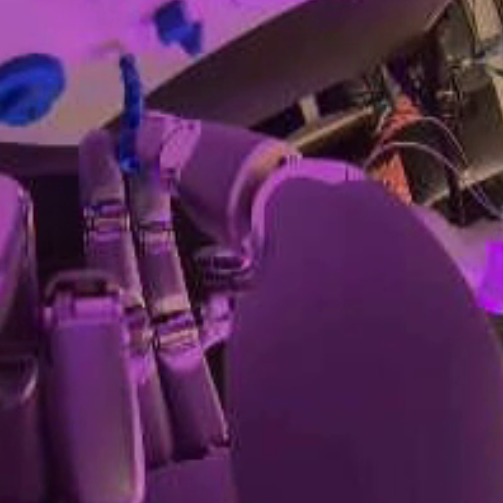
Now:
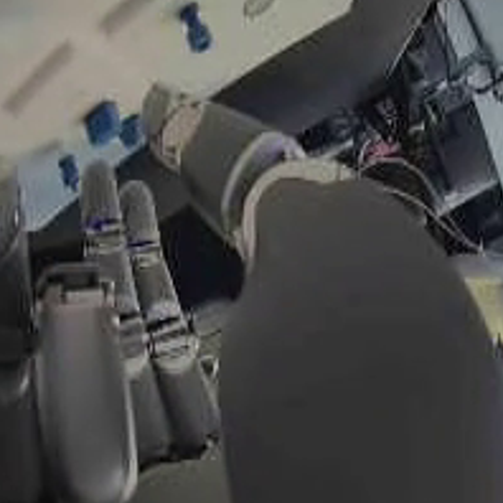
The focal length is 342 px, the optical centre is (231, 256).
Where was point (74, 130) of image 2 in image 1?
[142, 28]
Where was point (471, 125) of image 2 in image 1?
[490, 107]
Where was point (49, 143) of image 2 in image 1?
[111, 41]
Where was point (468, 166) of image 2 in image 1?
[486, 146]
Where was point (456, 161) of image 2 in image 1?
[474, 140]
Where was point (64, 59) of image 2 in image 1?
out of view
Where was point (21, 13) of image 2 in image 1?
out of view
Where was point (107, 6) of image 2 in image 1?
out of view
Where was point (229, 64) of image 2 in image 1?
out of view
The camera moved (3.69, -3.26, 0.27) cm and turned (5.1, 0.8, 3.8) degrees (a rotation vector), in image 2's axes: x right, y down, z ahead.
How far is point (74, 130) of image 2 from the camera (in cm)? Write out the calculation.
Match in image 1: (142, 28)
Lens distortion: too large to triangulate
Depth ~ 22.6 cm
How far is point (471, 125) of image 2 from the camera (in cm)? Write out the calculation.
Match in image 1: (490, 107)
Lens distortion: too large to triangulate
Depth ~ 127.5 cm
